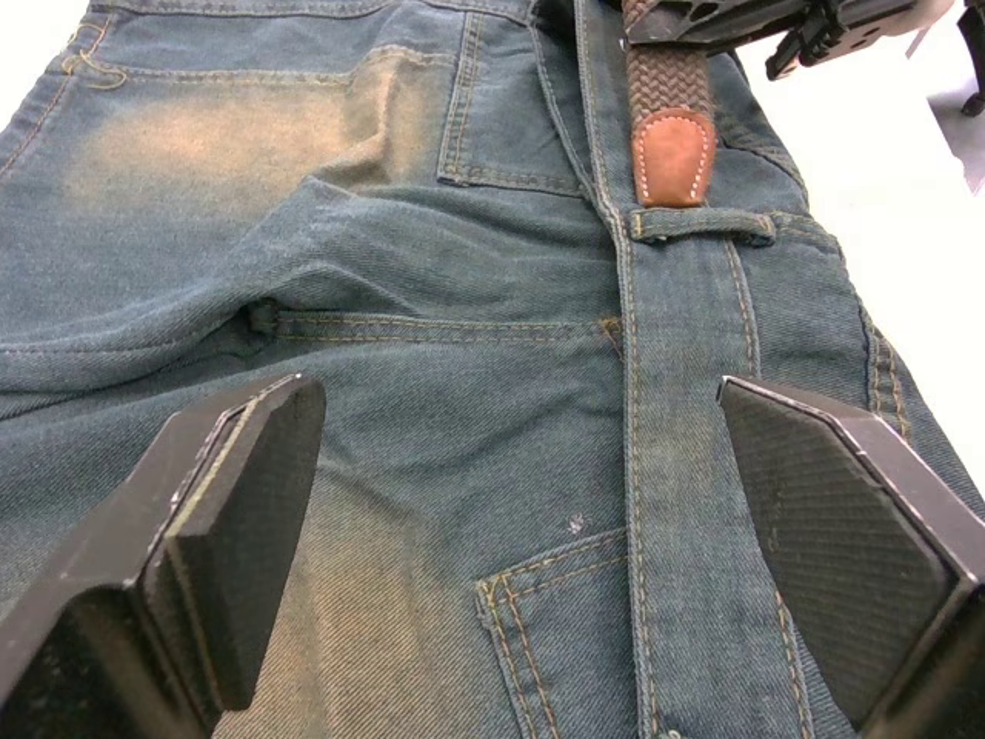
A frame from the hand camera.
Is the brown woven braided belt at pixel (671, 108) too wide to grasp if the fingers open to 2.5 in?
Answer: no
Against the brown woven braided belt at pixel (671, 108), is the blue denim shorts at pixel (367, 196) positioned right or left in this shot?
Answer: left
